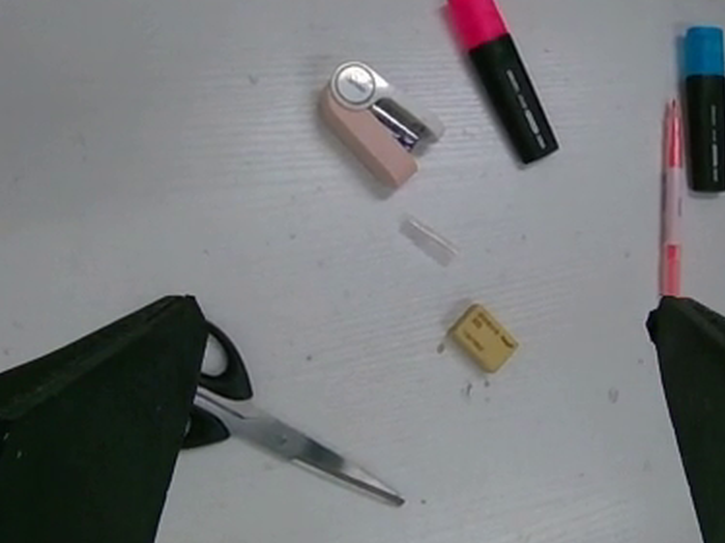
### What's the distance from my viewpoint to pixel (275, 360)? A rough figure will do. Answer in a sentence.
The camera sees pixel (275, 360) at a depth of 15 inches.

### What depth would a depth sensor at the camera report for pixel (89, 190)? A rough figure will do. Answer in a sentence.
Pixel (89, 190) appears at a camera distance of 15 inches.

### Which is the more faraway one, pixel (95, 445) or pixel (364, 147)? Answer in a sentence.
Ranking pixel (95, 445) and pixel (364, 147) by depth, the farther comes out as pixel (364, 147).

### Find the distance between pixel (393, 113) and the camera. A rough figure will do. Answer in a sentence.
The estimated depth of pixel (393, 113) from the camera is 16 inches.

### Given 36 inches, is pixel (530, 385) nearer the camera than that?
yes

